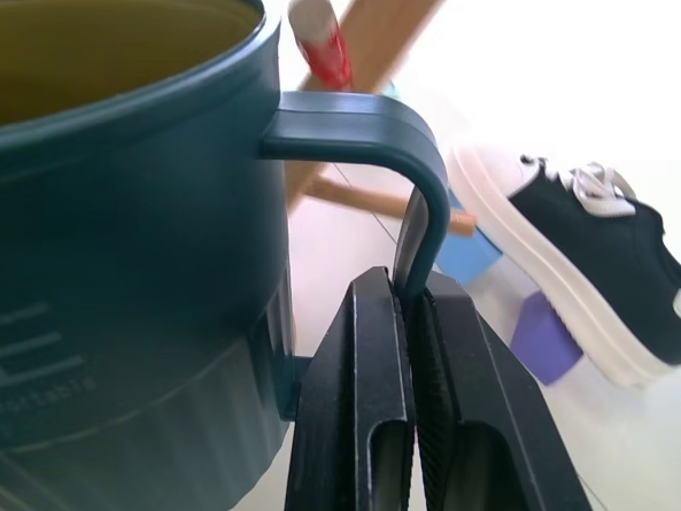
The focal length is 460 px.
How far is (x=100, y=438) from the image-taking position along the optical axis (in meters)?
0.074

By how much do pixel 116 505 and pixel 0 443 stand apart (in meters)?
0.032

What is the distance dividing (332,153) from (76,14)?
0.073 meters

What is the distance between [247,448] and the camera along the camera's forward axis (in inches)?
4.10

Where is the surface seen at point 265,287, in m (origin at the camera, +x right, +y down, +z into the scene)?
(-0.013, 0.006, 0.081)

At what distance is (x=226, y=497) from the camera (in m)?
0.112

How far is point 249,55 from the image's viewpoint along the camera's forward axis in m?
0.060

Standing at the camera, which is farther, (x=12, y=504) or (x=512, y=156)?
(x=512, y=156)

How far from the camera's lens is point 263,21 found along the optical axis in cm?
6.9

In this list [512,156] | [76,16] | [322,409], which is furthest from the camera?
[512,156]

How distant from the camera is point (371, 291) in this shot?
81 mm

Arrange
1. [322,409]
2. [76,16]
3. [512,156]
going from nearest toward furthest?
[322,409] → [76,16] → [512,156]

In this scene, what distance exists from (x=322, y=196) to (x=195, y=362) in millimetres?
111

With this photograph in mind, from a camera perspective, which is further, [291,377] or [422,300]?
[291,377]

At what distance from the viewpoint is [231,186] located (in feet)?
0.214

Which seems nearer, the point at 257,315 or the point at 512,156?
the point at 257,315

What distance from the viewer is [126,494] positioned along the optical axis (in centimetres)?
8.9

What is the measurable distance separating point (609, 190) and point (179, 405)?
0.316m

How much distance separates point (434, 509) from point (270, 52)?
72 millimetres

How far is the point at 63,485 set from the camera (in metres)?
0.080

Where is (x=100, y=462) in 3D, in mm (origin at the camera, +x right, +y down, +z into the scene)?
(-42, 36, 78)

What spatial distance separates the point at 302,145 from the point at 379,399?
0.122ft

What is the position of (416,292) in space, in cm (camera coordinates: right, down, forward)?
(1.3, 0.6, 8.0)
